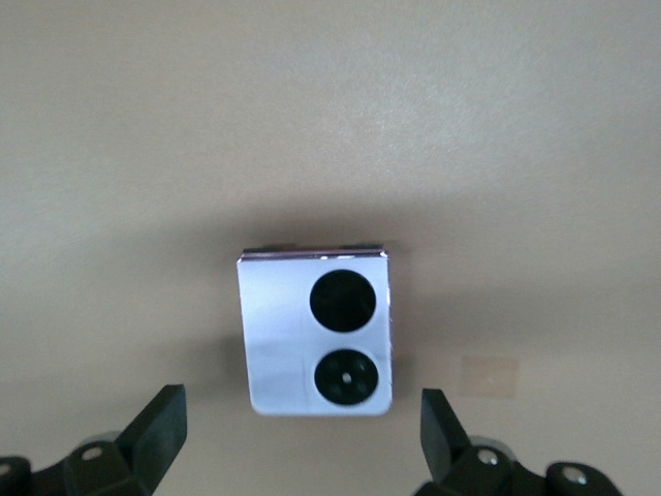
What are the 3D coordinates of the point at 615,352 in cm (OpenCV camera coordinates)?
(14.6, 5.3, 20.5)

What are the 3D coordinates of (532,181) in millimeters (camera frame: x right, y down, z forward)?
(97, -33, 193)

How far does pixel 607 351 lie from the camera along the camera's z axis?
8.08 inches

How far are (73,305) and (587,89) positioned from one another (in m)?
0.286

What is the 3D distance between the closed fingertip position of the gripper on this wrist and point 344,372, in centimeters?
4.1

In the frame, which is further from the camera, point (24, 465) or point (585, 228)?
point (585, 228)

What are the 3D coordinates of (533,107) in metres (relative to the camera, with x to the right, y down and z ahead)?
(0.094, -0.067, 0.187)

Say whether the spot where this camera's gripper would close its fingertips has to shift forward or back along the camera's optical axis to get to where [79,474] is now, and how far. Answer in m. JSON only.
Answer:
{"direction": "back", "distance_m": 0.066}

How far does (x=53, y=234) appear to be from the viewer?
215 millimetres

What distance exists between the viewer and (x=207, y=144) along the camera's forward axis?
201mm

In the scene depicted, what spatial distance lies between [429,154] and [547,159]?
57mm

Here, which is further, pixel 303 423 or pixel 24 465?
pixel 303 423

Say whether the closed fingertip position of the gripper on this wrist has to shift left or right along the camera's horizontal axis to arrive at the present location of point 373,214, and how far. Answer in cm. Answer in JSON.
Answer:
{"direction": "right", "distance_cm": 3.1}

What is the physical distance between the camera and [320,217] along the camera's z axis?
20.4cm

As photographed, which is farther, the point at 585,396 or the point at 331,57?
the point at 585,396

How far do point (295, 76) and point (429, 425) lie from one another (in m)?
0.162

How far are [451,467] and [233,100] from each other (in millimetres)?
179

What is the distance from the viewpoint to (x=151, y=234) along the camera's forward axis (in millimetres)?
211

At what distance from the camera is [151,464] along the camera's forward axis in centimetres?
12.1

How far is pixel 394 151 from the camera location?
19.5 cm

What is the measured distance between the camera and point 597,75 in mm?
182

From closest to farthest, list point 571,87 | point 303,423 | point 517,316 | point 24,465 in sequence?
point 24,465 < point 571,87 < point 517,316 < point 303,423

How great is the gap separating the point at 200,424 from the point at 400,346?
0.407 ft

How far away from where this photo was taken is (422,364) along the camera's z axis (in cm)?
21.5

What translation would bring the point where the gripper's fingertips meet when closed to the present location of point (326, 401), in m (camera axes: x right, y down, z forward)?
(0.008, 0.018, 0.042)

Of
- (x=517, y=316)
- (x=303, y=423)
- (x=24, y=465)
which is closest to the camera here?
(x=24, y=465)

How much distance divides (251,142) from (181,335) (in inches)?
4.42
